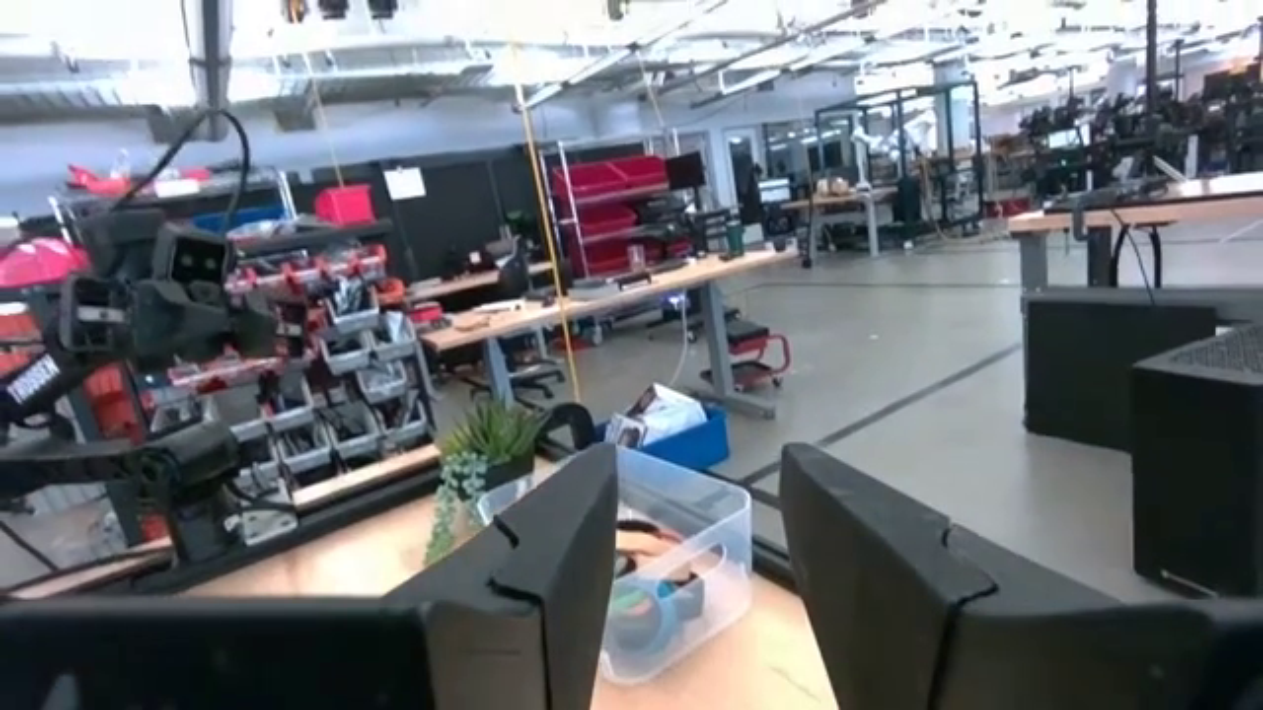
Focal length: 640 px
**Question:** I'd like the distance from the camera to the plant @ (498, 432). Round it. Spell it out.
**Answer:** Sixty-four centimetres

**Question:** Does a 3 centimetres opening suffice to grasp the plant @ (498, 432) across its width? Reply YES or NO.
**Answer:** NO

